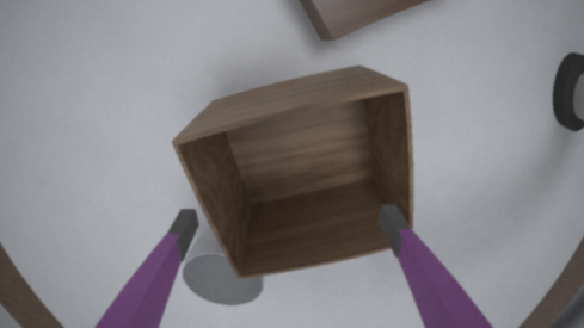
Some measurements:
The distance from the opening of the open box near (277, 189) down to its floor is 0.082 meters.
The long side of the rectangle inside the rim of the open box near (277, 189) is 0.107 meters.
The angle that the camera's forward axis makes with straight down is 26°.
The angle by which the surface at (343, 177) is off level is 1°.
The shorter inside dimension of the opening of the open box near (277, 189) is 0.092 meters.
